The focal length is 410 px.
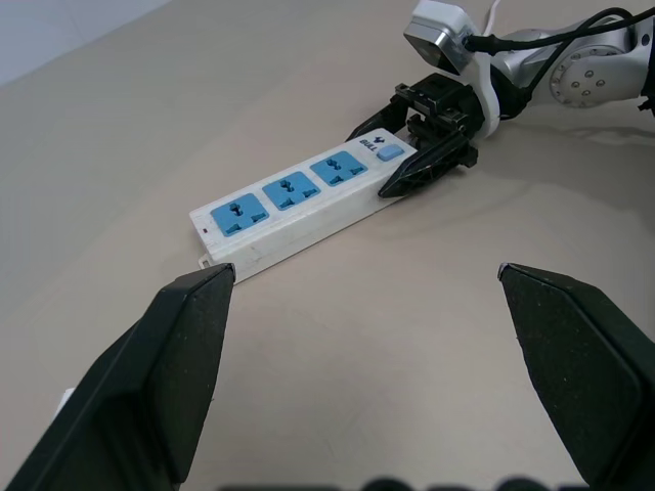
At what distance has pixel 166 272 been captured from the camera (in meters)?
0.304

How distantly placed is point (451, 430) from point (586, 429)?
15.4 centimetres

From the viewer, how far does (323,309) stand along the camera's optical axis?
26.8cm

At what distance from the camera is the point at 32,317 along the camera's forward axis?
289 millimetres

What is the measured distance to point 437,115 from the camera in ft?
1.017

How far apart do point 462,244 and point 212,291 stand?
23.9 centimetres

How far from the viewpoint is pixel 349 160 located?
0.321 metres

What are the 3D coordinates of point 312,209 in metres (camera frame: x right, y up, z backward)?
(-0.011, 0.028, -0.293)

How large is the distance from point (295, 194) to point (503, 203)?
6.39 inches

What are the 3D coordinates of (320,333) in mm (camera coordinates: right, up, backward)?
(-4, -55, -256)

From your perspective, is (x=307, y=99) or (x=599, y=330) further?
(x=307, y=99)

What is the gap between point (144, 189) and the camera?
0.374 m

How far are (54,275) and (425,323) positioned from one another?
0.934 feet

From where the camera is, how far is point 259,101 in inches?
18.15

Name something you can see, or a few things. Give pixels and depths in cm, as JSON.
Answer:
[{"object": "strip", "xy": [292, 205], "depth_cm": 29.6}]

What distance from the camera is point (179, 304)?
0.237 ft

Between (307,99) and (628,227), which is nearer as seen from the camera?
(628,227)

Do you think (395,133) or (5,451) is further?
(395,133)
